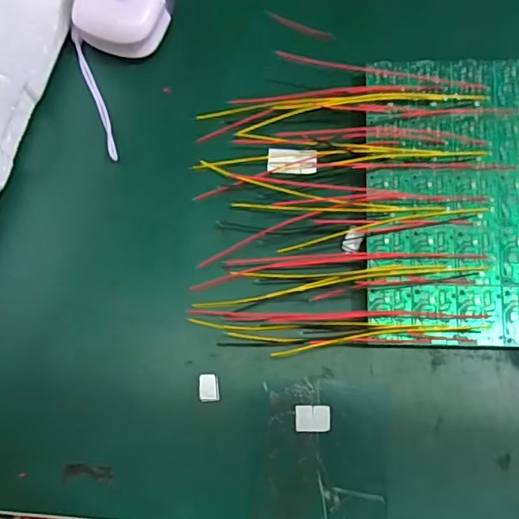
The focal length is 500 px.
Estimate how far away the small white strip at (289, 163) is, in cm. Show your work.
Edge pixels: (266, 161), (318, 164)
Physical size: about 3.2 cm
Size in the image = sqrt((318 - 266)^2 + (164 - 161)^2) = 52 px
Distance from the camera = focal length * physical size / size in the image = 500 * 3.2 / 52 = 30.8 cm
